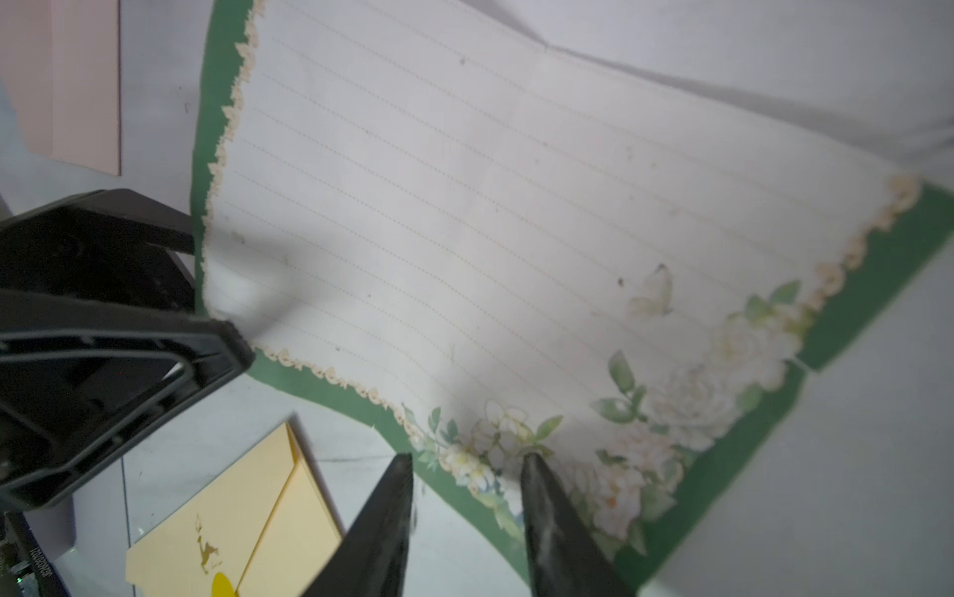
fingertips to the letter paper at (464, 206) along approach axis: 3.4 cm
